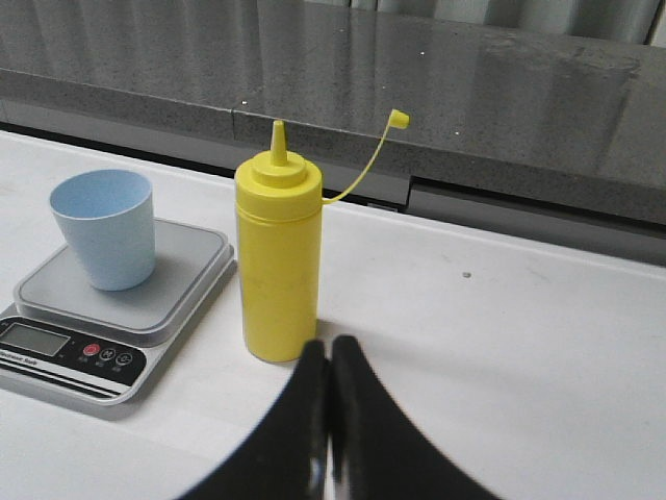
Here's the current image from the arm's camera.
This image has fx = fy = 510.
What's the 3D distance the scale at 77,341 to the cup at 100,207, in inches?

4.3 inches

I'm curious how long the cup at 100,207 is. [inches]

3.9 inches

